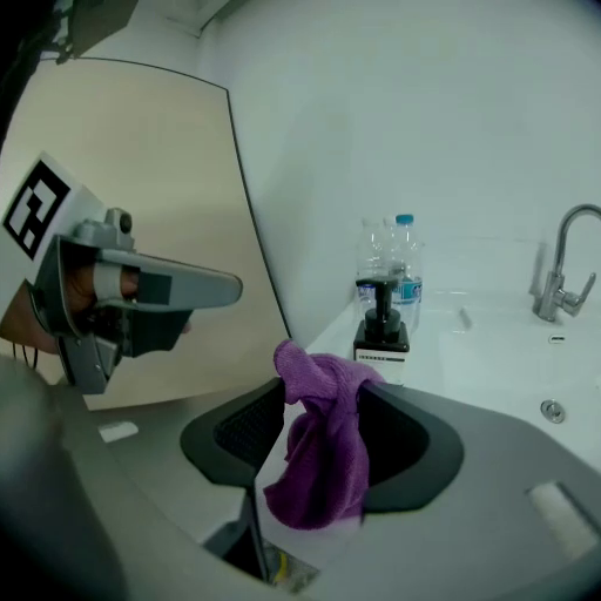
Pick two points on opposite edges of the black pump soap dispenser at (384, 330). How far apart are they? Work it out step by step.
Real span ≈ 6.4 cm
Edges: (357, 330), (406, 330)
Span in the image = 406 - 357 = 49 px
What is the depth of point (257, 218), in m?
0.610
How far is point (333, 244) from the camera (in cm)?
51.0
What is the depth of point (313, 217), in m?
0.511
